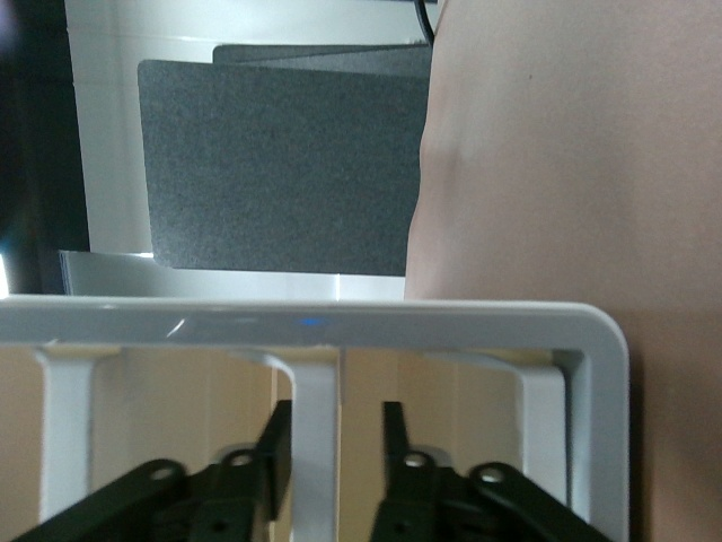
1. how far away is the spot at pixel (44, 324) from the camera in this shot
The distance from the camera to the spot at pixel (44, 324) is 11 centimetres.
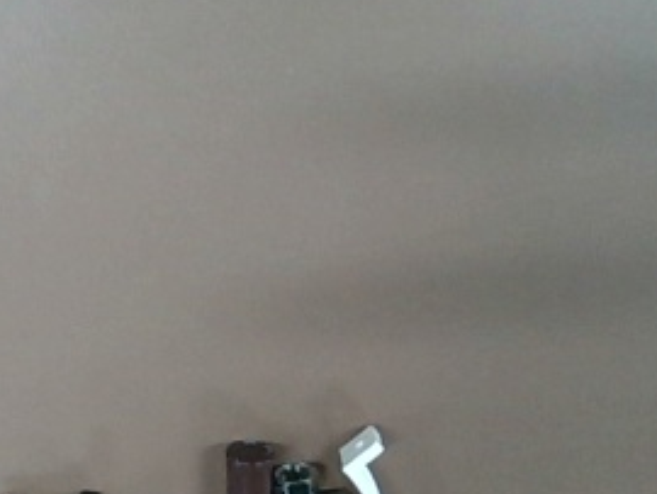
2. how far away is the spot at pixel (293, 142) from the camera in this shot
The distance from the camera to the spot at pixel (293, 142) is 51 centimetres.
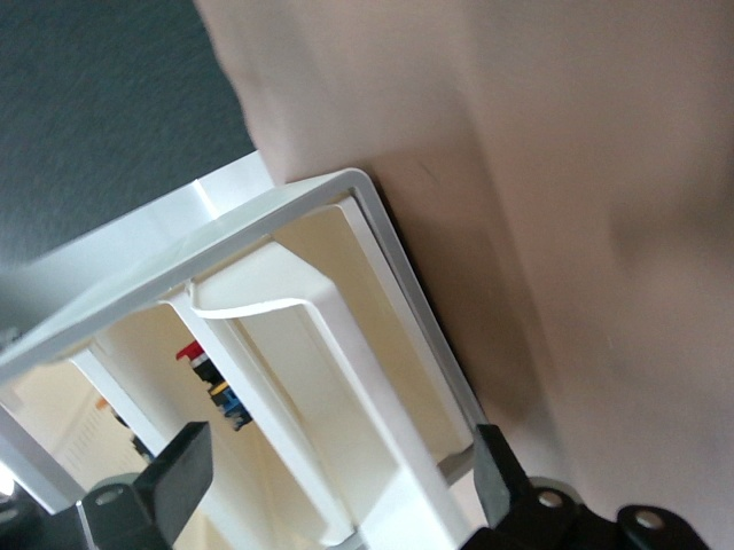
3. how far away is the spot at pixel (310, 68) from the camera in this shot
The distance from the camera to the spot at pixel (310, 68) is 32 centimetres.
